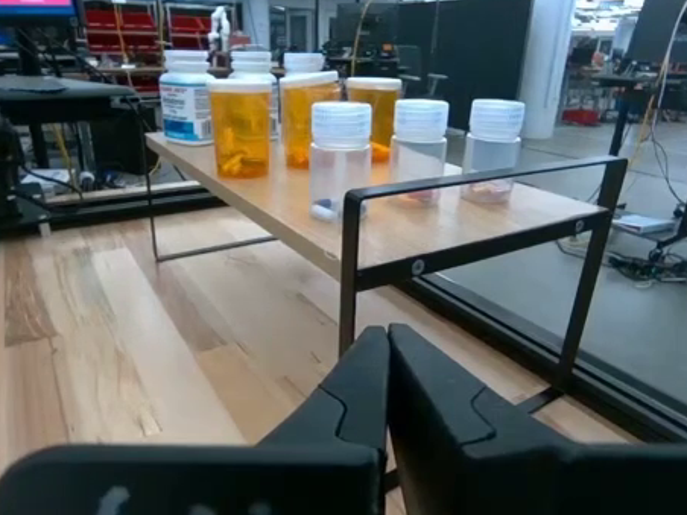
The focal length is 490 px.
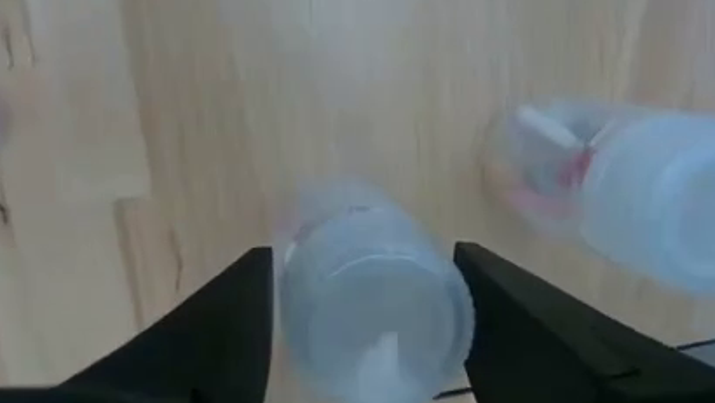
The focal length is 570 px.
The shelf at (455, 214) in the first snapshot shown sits 29.7cm from the camera.
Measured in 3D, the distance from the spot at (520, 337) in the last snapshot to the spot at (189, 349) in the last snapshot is 4.4cm.
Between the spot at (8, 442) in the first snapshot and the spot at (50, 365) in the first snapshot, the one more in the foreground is the spot at (8, 442) in the first snapshot.
